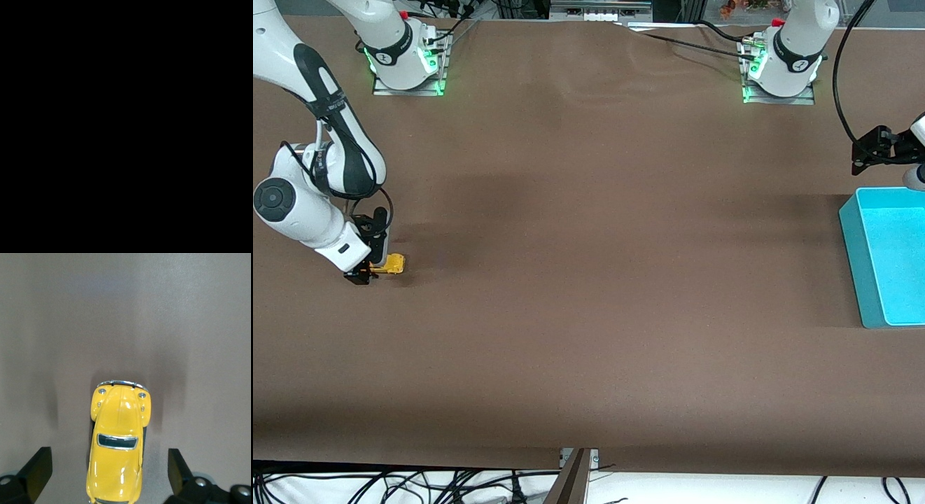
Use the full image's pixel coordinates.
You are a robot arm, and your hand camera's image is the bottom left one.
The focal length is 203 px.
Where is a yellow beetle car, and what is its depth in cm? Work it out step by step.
Location: (117, 447)
Edges: (91, 441), (143, 444)
Span in the image = √((143 - 91)² + (444 - 441)²) = 52 px
True span ≈ 3.9 cm
Depth = focal length · true span / span in the image = 203 · 3.9 / 52 = 15.2 cm
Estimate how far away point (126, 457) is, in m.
0.14
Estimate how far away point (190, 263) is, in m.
0.16
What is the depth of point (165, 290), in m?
0.16
